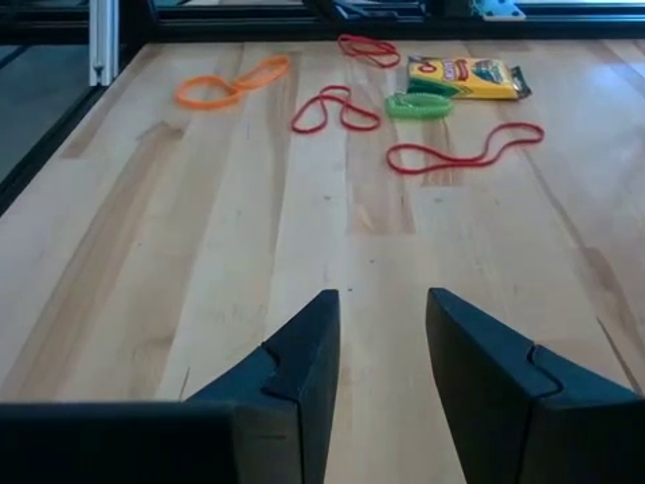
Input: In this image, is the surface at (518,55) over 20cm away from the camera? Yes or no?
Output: Yes.
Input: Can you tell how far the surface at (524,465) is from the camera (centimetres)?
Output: About 6.0cm.
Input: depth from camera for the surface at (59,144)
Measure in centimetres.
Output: About 36.5cm.
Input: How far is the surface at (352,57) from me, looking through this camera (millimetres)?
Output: About 474mm.
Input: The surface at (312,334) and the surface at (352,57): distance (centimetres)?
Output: About 45.3cm.
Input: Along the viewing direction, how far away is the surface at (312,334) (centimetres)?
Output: About 7.9cm.
